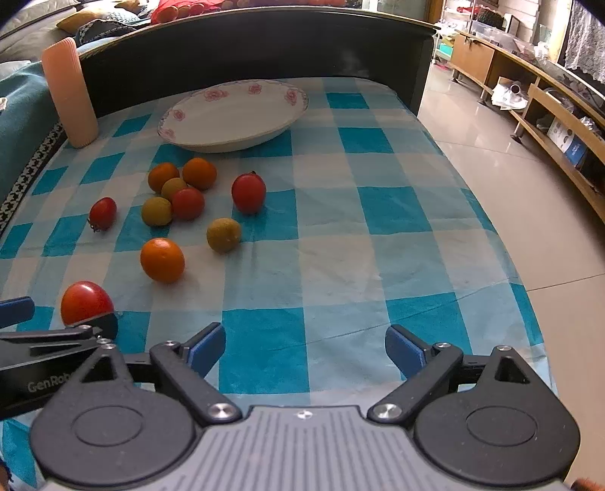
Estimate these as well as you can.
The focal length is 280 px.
Of the two, the point at (528, 203) and the point at (468, 91), which is closest to the camera?
1: the point at (528, 203) 2: the point at (468, 91)
=> 1
How far back from the lens is the point at (402, 462)?
1: 40 millimetres 2: 19 millimetres
=> 1
From where the camera stands, is the point at (411, 473) or the point at (382, 297) closer?
1: the point at (411, 473) 2: the point at (382, 297)
=> 1
Let me know the depth of the point at (329, 134).
1: 1348 millimetres 2: 305 millimetres 3: 642 millimetres
=> 2
